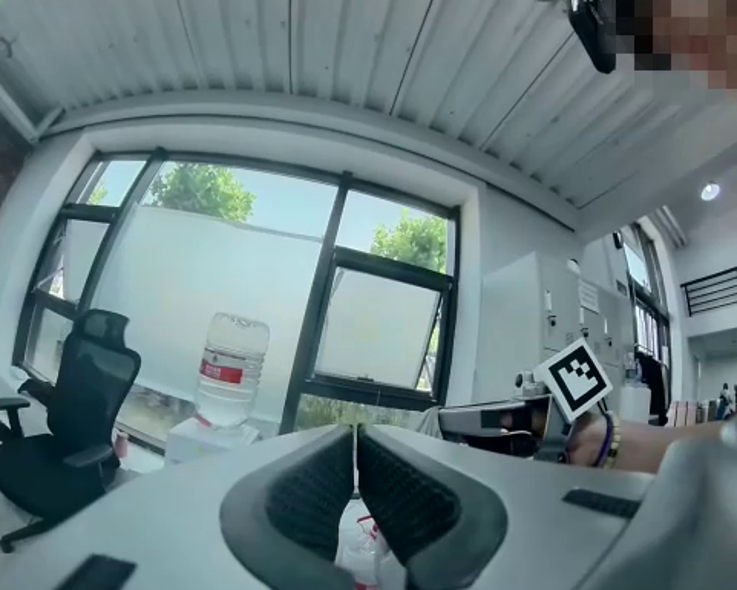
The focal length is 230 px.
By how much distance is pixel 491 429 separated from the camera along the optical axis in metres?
0.200

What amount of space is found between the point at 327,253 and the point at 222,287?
76.9cm

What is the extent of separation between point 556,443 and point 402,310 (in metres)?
1.564

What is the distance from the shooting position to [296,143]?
1547 millimetres

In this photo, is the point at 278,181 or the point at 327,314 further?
the point at 278,181

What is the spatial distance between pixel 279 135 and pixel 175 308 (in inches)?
57.72

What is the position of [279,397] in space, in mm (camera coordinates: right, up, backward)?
(-579, -668, -1360)

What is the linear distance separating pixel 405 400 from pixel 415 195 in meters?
1.639

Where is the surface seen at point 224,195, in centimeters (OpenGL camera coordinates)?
(-115.1, 82.9, -162.6)

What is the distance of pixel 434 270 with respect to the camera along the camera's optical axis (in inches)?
72.60

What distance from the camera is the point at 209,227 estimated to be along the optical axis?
152.3 centimetres

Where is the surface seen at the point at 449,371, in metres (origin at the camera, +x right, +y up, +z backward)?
(0.564, -0.522, -1.505)

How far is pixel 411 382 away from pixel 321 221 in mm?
1397

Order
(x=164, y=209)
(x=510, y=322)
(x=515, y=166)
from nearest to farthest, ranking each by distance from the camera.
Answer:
(x=510, y=322)
(x=164, y=209)
(x=515, y=166)

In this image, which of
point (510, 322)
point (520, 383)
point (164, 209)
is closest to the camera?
point (520, 383)

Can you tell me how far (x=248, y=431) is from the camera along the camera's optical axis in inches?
33.14

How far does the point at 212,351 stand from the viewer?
2.429 ft

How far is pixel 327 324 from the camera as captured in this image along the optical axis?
158.8 centimetres

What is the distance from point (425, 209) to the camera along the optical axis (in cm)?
194.4

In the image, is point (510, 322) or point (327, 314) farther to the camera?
point (327, 314)

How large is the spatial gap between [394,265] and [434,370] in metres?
0.793

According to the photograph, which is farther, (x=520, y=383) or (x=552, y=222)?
(x=552, y=222)

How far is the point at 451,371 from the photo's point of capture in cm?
149.4
